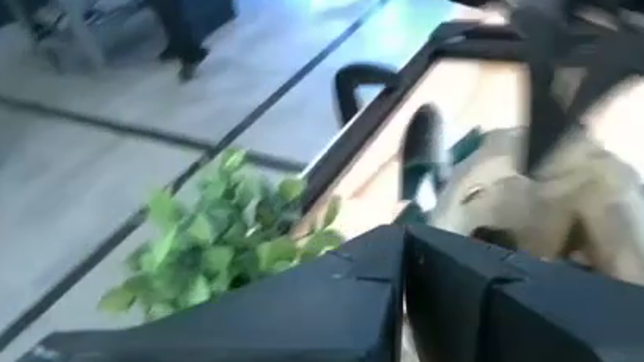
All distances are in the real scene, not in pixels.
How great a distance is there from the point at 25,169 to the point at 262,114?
1263 mm

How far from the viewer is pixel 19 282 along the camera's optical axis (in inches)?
79.00

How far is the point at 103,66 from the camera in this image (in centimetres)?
351.7

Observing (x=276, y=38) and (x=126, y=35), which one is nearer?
(x=276, y=38)

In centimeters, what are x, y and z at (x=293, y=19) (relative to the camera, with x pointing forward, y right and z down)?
(337.8, -18.5, -107.7)

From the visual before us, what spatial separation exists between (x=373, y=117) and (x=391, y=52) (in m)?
2.17

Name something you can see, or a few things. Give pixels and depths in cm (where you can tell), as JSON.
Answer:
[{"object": "bag", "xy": [589, 194]}, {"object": "plant", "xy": [222, 238], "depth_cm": 33.2}]

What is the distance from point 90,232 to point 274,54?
57.30 inches

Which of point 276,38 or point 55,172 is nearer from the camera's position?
point 55,172

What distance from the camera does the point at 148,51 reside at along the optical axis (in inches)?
139.65

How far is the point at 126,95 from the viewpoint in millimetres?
3054

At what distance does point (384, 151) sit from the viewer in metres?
0.57

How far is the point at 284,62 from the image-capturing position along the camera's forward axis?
9.458 feet

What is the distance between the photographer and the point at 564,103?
0.22m

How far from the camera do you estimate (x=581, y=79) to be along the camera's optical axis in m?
0.21

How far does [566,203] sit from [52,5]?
4.11 meters

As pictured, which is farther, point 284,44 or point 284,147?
point 284,44

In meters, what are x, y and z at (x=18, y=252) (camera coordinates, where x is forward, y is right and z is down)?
(2.162, -1.233, 0.289)
